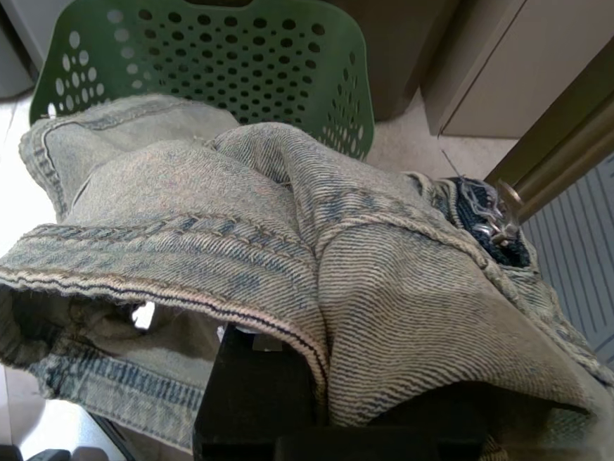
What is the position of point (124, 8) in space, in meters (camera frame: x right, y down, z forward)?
(-0.236, -0.287, 0.573)

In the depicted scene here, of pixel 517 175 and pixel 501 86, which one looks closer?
pixel 517 175

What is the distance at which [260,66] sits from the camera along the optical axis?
0.670 meters

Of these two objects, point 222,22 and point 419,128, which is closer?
point 222,22

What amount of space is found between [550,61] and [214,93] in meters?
0.523

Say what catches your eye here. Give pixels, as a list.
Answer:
- jeans [257,252]

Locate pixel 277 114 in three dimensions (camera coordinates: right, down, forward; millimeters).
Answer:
(-50, -190, 752)

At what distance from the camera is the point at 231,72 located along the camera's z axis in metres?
0.677

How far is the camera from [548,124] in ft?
1.329

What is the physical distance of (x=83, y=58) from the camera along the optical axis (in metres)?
0.573

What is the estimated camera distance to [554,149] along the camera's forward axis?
39.8cm

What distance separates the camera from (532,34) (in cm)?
67.8

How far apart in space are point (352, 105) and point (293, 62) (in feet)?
0.452

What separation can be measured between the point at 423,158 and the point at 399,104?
108mm

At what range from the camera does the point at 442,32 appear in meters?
0.720

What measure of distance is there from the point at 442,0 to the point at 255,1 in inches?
10.54

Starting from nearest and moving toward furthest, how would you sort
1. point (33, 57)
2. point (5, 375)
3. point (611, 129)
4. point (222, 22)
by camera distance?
point (611, 129)
point (5, 375)
point (222, 22)
point (33, 57)

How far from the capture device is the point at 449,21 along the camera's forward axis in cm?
71.2
